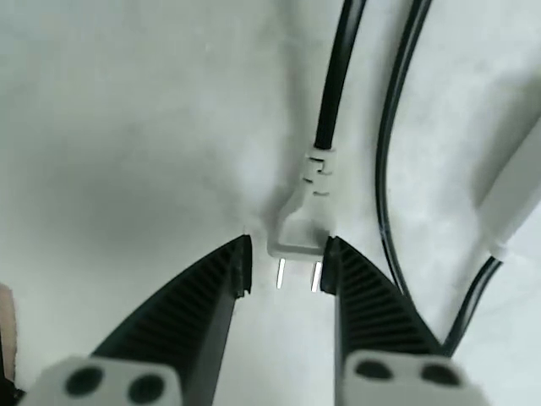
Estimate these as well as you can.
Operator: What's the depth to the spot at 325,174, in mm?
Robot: 123 mm
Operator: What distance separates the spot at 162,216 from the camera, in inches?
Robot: 5.6 in
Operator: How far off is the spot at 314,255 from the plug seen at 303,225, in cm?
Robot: 1.1 cm
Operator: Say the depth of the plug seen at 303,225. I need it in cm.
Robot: 13.0 cm
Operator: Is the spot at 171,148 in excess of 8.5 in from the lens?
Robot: no
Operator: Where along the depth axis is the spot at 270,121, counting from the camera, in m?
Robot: 0.125 m
